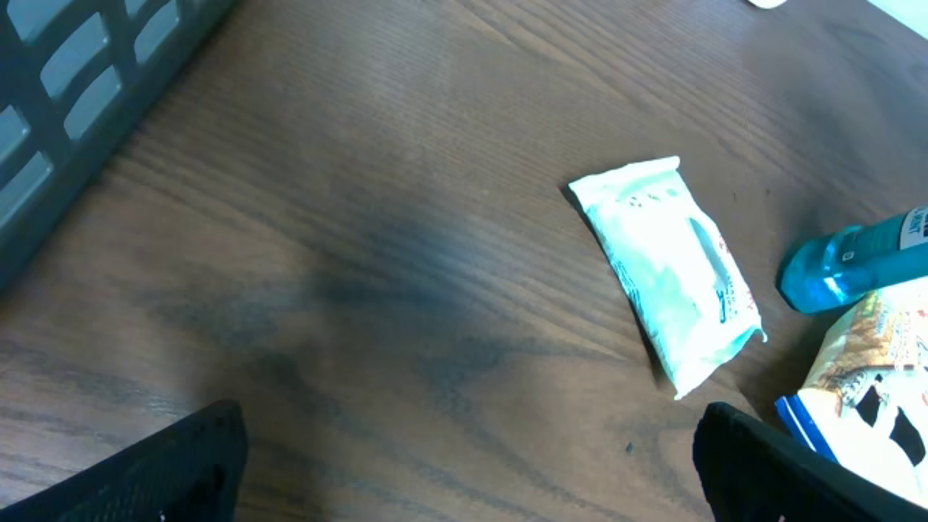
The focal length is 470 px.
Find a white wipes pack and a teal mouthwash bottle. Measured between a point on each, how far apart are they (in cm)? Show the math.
White wipes pack: at (672, 261), depth ~ 23.6 cm
Teal mouthwash bottle: at (867, 258), depth ~ 27.3 cm
Difference across the image ~ 13.2 cm
Depth difference = 27.3 - 23.6 = 3.7 cm
Distance = sqrt(difference across the image**2 + depth difference**2) = sqrt(13.2**2 + 3.7**2) = 13.7 cm
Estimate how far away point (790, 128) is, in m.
0.382
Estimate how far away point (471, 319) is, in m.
0.219
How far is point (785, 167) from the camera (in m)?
0.360
